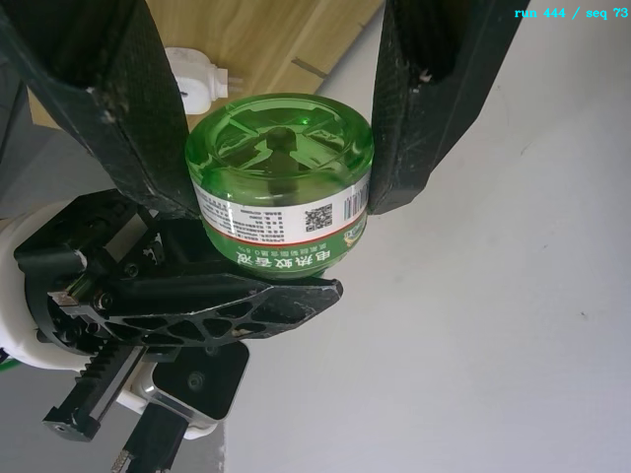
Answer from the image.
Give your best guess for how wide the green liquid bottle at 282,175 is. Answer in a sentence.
The green liquid bottle at 282,175 has a width of 1.5 inches.
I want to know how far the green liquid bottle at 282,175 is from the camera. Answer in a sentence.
The camera is separated from the green liquid bottle at 282,175 by 3.0 inches.
